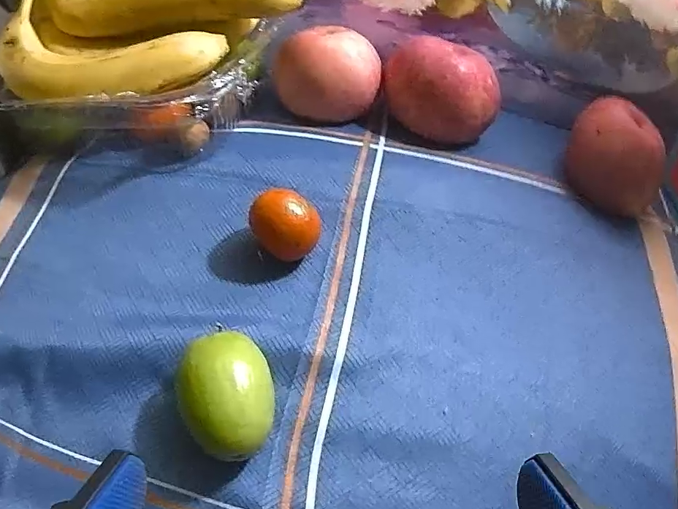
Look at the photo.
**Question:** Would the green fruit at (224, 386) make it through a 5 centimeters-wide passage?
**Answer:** Yes

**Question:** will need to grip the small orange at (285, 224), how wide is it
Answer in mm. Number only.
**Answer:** 37

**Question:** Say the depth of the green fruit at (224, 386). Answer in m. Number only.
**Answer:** 0.159

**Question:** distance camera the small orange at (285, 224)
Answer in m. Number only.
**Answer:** 0.205

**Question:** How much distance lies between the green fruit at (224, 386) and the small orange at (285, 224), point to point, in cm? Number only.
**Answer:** 8.4

